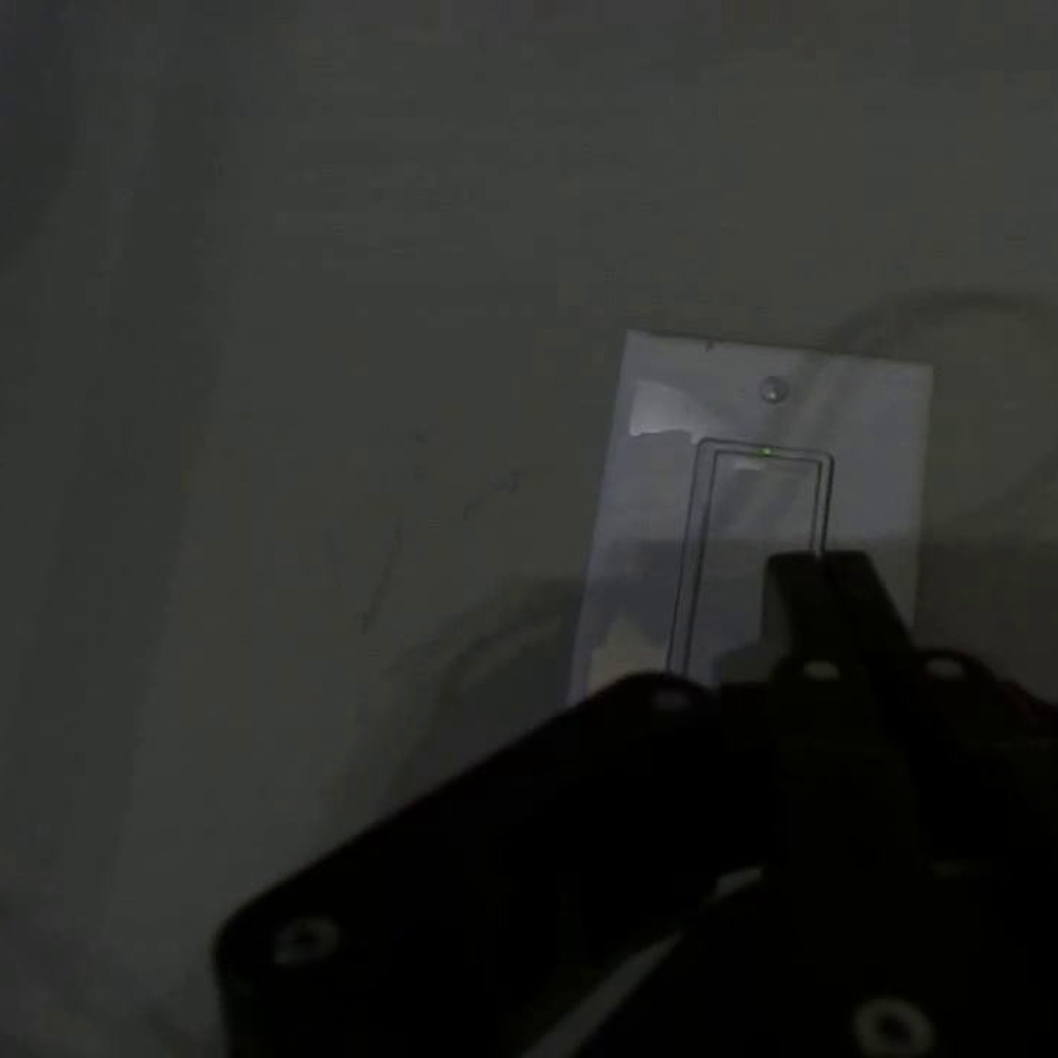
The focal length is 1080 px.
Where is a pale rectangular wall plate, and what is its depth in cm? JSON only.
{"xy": [767, 443], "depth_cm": 27.2}
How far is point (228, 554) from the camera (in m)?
0.28
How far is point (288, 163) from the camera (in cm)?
30.5
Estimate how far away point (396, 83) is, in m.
0.31
